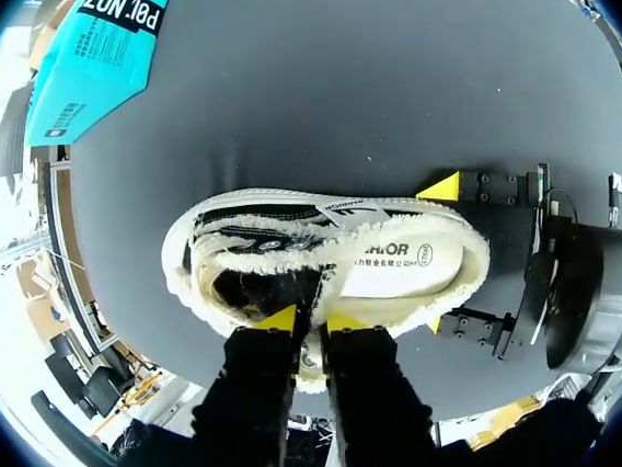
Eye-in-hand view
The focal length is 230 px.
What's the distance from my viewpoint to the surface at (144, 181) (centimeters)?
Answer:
Its depth is about 22.7 cm.
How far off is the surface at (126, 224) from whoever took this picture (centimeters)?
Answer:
I'd estimate 25.5 cm.
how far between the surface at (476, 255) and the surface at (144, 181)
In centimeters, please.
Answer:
Roughly 34.1 cm.
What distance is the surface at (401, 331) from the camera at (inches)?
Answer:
The depth is 5.2 in.
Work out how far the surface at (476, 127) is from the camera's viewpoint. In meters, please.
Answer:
Close to 0.136 m.
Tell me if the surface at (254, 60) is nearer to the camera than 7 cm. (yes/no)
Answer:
no
